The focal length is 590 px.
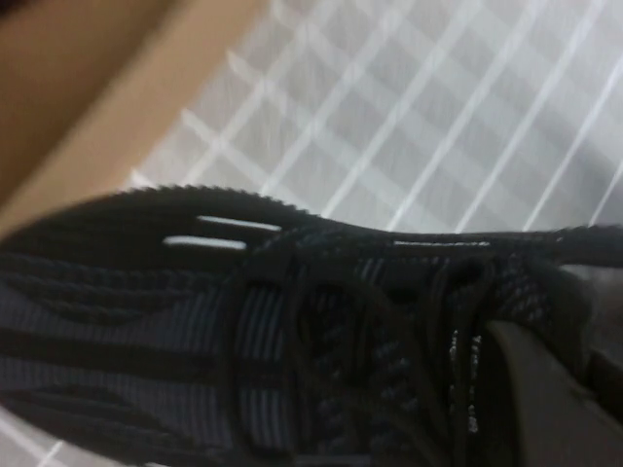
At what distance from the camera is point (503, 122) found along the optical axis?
0.411 metres

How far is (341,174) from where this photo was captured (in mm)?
373

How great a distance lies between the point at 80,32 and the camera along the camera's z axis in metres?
0.352

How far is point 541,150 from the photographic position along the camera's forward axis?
412 mm

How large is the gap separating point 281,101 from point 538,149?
0.183 metres

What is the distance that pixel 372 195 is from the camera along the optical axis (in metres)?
0.374

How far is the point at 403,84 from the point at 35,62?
229 millimetres

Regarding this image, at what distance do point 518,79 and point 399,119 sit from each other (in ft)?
0.325

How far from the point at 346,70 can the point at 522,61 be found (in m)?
0.134

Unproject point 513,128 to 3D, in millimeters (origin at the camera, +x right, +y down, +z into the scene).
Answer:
(143, -78, 412)

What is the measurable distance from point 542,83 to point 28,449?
1.318 feet

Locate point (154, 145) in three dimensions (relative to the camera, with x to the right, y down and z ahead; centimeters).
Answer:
(-8.9, -5.6, 34.2)

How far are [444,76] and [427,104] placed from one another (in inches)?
1.00

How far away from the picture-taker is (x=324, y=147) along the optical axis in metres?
0.374

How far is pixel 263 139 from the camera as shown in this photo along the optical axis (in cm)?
36.5

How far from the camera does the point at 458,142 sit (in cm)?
39.9

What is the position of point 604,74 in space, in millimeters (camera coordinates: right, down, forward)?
(221, -125, 441)

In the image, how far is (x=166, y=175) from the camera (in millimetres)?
347
